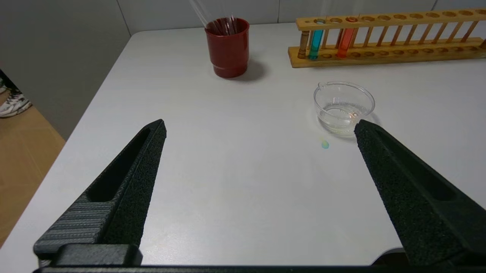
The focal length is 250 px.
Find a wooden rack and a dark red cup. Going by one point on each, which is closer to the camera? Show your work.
Wooden rack: pixel (449, 47), depth ≈ 49.4 cm
Dark red cup: pixel (228, 46), depth ≈ 43.6 cm
Compare the depths: 43.6 < 49.4
Closer to the camera: dark red cup
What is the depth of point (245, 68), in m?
0.492
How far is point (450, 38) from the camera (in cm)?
50.1
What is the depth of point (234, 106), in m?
0.427
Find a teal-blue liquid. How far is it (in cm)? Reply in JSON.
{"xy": [317, 32], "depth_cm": 45.8}
